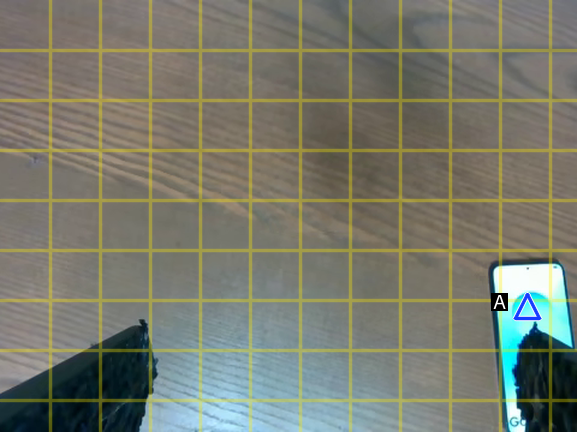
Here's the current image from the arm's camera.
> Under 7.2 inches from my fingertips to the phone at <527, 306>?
no
